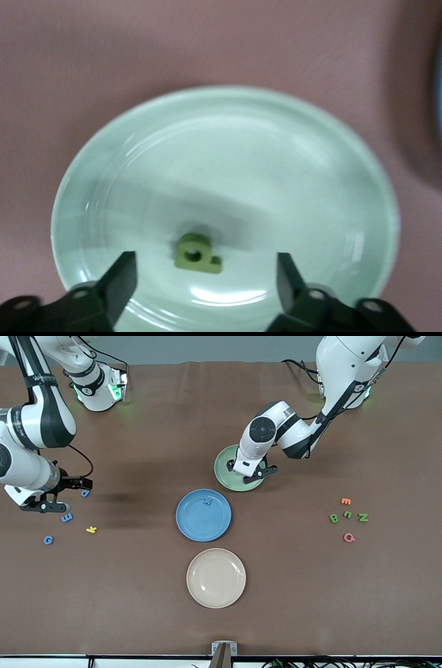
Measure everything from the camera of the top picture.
fingertips nearer the green letter at (197,251) or the pale green plate at (228,151): The green letter
